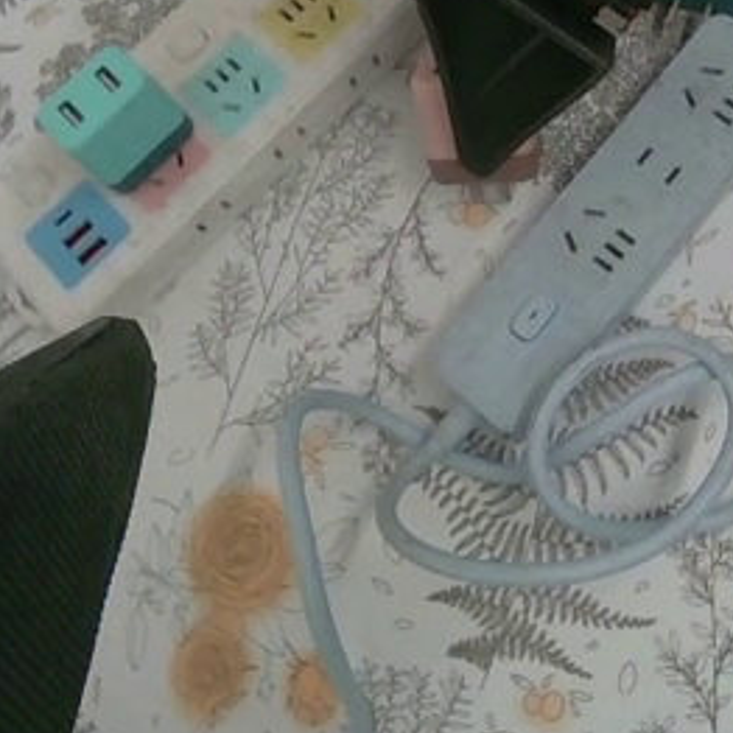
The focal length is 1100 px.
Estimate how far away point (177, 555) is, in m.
0.41
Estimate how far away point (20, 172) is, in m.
0.44
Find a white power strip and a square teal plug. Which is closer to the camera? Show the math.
White power strip: at (306, 20), depth ≈ 44.5 cm
Square teal plug: at (113, 118), depth ≈ 39.5 cm
Depths: 39.5 < 44.5
Answer: square teal plug
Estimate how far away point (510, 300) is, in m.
0.39
